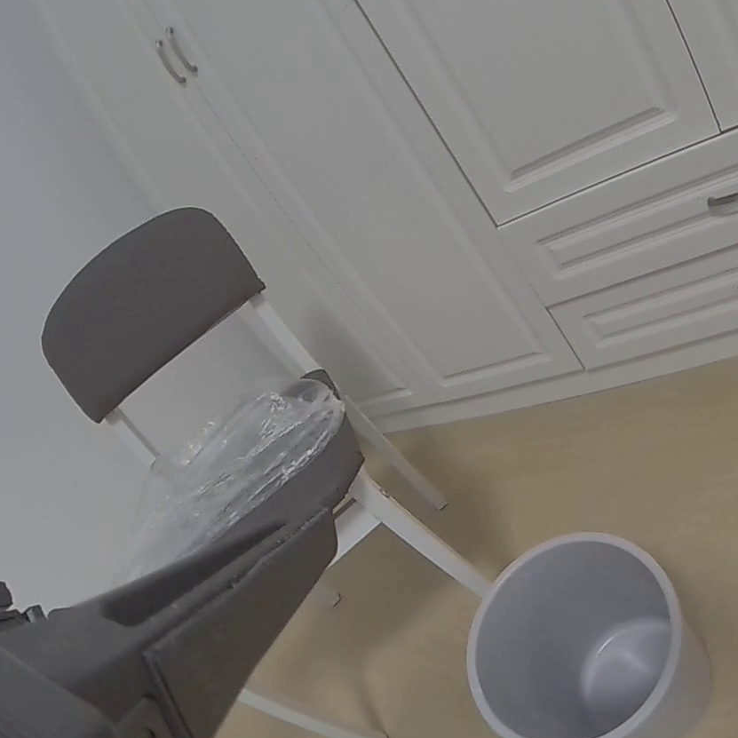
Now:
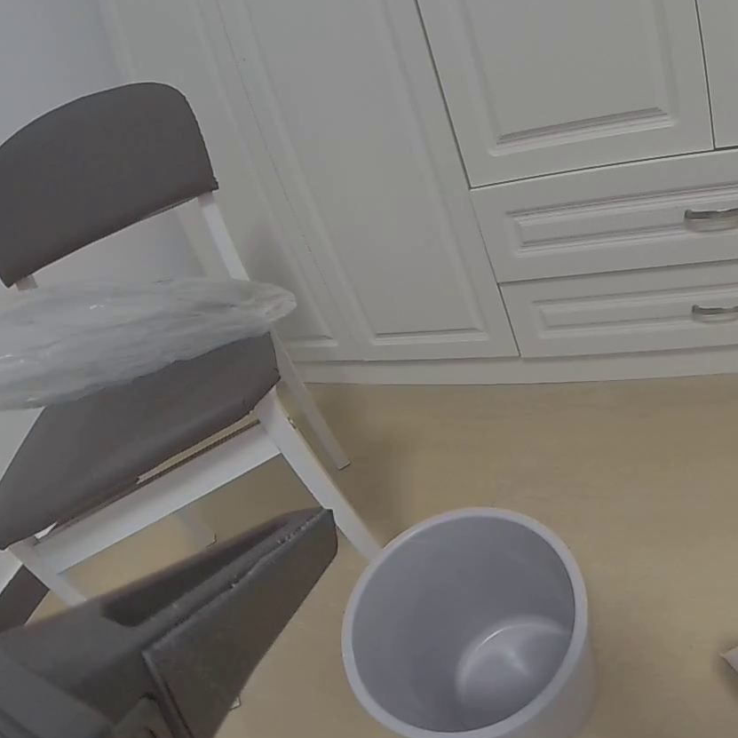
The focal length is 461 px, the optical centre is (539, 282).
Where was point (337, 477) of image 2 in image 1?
[436, 524]
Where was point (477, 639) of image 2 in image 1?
[593, 650]
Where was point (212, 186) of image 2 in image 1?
[260, 287]
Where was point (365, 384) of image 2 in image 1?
[446, 423]
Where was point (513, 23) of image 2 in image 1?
[493, 63]
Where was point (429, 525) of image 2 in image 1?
[525, 559]
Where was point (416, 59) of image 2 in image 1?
[412, 120]
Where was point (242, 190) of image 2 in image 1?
[288, 278]
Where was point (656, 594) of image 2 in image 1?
out of view
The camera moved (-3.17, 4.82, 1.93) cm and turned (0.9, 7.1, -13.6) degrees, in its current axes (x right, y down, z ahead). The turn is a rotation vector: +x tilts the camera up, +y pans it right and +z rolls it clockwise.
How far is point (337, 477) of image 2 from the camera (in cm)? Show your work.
Match in image 1: (436, 524)
Lens distortion: too large to triangulate
Estimated depth ≈ 84.4 cm
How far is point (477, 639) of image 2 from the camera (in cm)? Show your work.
Match in image 1: (593, 650)
Lens distortion: too large to triangulate
Estimated depth ≈ 50.2 cm
